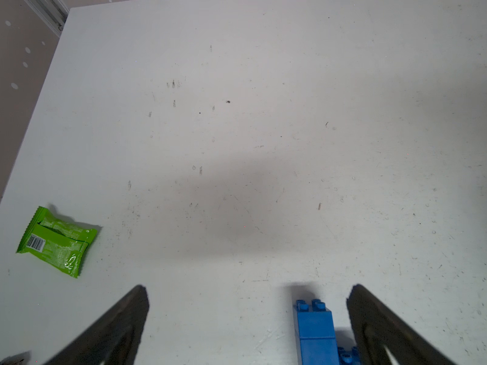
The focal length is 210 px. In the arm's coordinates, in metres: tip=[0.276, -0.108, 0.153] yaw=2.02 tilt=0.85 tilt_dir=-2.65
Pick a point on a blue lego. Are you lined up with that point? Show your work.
Blue lego: pixel (317, 349)
Going straight down, the gripper lands at: (253, 278)
Offset right in the image ≈ 0.057 m
Offset up in the image ≈ -0.051 m
Image right, in the arm's axes = (cos(yaw), sin(yaw)) = (cos(2.02), sin(2.02)) = (-0.434, 0.901)
Image up, in the arm's axes = (-sin(yaw), cos(yaw)) = (-0.901, -0.434)
Move = offset right × image right + offset up × image up = 0.057 × (-0.434, 0.901) + (-0.051) × (-0.901, -0.434) = (0.021, 0.073) m
Target = tip + move = (0.276, -0.108) + (0.021, 0.073) = (0.297, -0.035) m
Distance to move = √(0.021² + 0.073²) = 0.076 m
Lined up (within 0.02 m)? 0.076 ≥ 0.02, so no
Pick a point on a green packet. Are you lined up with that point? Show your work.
Green packet: pixel (57, 241)
Going straight down, the gripper lands at: (253, 278)
Offset right in the image ≈ -0.230 m
Offset up in the image ≈ 0.038 m
Image right, in the arm's axes = (cos(yaw), sin(yaw)) = (cos(2.02), sin(2.02)) = (-0.434, 0.901)
Image up, in the arm's axes = (-sin(yaw), cos(yaw)) = (-0.901, -0.434)
Move = offset right × image right + offset up × image up = -0.230 × (-0.434, 0.901) + 0.038 × (-0.901, -0.434) = (0.066, -0.224) m
Target = tip + move = (0.276, -0.108) + (0.066, -0.224) = (0.342, -0.332) m
Distance to move = √(0.066² + (-0.224)²) = 0.234 m
Lined up (within 0.02 m)? 0.234 ≥ 0.02, so no
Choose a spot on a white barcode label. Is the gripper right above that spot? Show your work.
White barcode label: pixel (35, 242)
Going straight down, the gripper lands at: (253, 278)
Offset right in the image ≈ -0.259 m
Offset up in the image ≈ 0.037 m
Image right, in the arm's axes = (cos(yaw), sin(yaw)) = (cos(2.02), sin(2.02)) = (-0.434, 0.901)
Image up, in the arm's axes = (-sin(yaw), cos(yaw)) = (-0.901, -0.434)
Move = offset right × image right + offset up × image up = -0.259 × (-0.434, 0.901) + 0.037 × (-0.901, -0.434) = (0.079, -0.249) m
Target = tip + move = (0.276, -0.108) + (0.079, -0.249) = (0.355, -0.357) m
Distance to move = √(0.079² + (-0.249)²) = 0.261 m
Lined up (within 0.02 m)? 0.261 ≥ 0.02, so no
